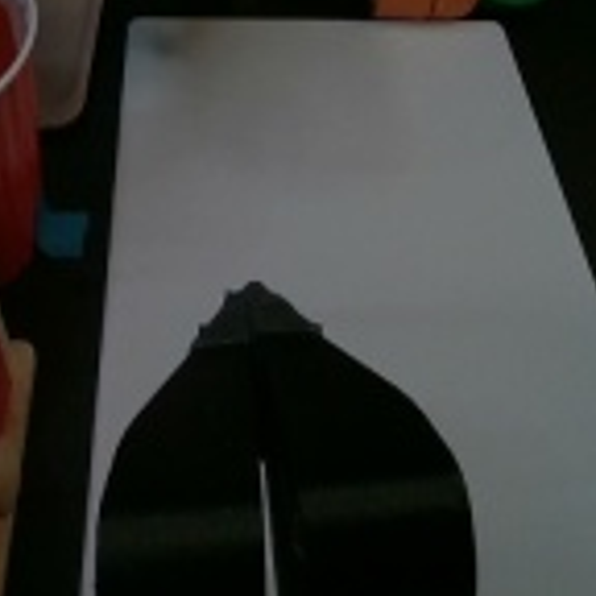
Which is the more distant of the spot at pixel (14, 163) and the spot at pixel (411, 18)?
the spot at pixel (411, 18)
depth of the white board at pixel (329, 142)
approximately 0.384 m
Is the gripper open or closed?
The gripper is closed, with its fingertips meeting.
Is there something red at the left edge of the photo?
Yes, there is a red object at the left edge.
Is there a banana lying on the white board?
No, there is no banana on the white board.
